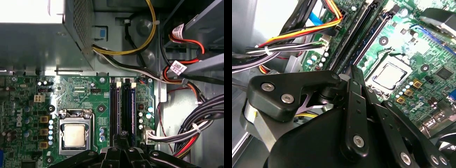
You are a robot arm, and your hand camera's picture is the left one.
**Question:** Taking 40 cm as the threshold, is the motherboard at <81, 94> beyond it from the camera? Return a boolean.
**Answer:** False

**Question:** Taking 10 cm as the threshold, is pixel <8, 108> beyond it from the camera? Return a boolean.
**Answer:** True

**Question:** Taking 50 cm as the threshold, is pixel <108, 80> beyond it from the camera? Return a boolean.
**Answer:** False

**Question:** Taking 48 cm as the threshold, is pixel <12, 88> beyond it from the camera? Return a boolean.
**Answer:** False

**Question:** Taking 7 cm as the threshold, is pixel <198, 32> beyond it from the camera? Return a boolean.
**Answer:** True

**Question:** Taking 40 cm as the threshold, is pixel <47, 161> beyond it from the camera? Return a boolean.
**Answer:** False

